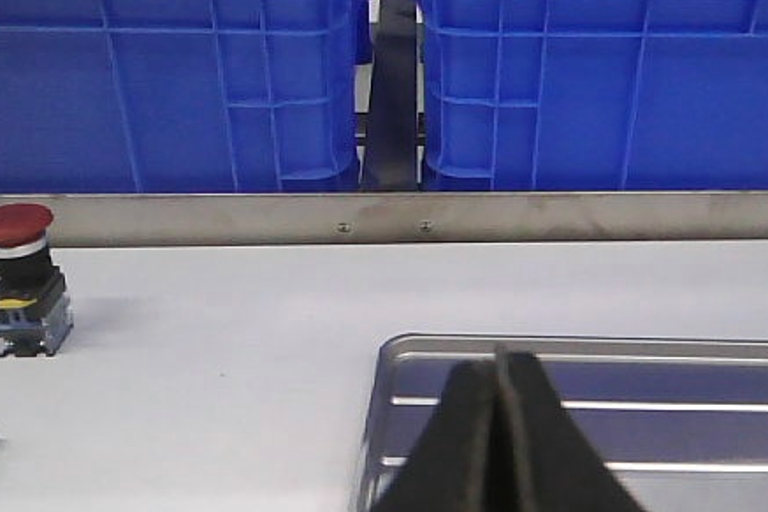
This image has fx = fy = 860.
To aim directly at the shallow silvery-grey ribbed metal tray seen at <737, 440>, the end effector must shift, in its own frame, down.
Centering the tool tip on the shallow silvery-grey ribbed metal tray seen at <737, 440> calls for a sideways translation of 11.8 cm right.
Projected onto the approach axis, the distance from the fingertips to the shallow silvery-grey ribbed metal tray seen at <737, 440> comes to 24.9 cm.
